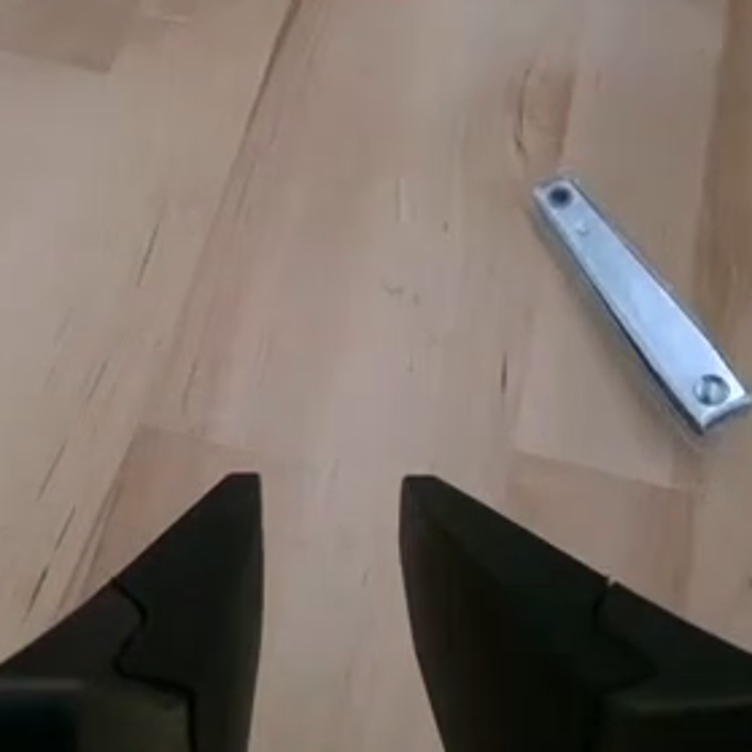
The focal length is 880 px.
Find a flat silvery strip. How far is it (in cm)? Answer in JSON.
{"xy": [640, 303], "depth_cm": 22.6}
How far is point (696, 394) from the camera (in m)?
0.21
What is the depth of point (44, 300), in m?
0.23
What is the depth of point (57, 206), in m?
0.25
